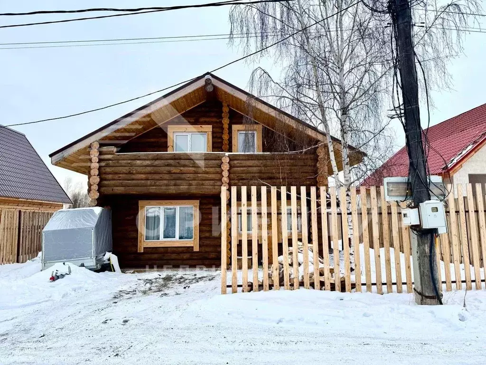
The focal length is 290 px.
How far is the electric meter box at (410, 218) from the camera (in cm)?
427.3
